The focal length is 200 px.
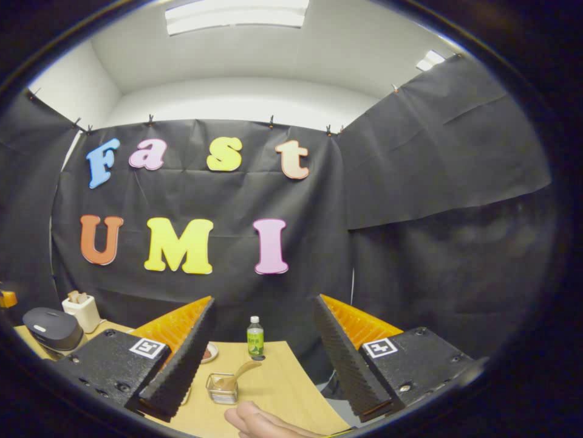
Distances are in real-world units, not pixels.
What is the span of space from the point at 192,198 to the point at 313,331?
103.5 cm

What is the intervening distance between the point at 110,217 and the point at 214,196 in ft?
1.970

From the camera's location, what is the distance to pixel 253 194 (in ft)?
3.211

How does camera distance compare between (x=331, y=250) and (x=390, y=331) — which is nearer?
(x=390, y=331)

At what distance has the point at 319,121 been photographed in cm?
128.6

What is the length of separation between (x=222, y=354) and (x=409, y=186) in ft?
3.560

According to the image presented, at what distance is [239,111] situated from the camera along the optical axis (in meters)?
1.095

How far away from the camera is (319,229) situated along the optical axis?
40.35 inches

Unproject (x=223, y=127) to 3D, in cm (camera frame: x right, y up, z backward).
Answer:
(-38.9, 63.1, -100.5)

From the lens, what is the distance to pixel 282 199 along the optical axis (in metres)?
1.013

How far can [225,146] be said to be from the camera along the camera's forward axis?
988 mm

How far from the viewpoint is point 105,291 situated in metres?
0.582

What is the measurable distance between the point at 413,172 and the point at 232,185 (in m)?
0.868

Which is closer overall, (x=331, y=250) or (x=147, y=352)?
(x=147, y=352)

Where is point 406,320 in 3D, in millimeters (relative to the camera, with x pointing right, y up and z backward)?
(520, -479, -624)

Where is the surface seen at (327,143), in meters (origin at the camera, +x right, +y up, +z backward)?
(0.246, 0.545, -1.156)

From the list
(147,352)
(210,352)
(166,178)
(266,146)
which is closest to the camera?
(147,352)

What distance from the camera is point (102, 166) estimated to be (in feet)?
2.263

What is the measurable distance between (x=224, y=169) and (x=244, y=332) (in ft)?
3.188

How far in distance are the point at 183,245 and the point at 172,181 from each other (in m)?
0.384

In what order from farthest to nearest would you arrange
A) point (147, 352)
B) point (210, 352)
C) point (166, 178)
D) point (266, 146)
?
point (266, 146) > point (166, 178) > point (210, 352) > point (147, 352)

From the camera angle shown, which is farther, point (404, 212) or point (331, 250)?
point (331, 250)

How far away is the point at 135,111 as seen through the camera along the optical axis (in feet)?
3.935
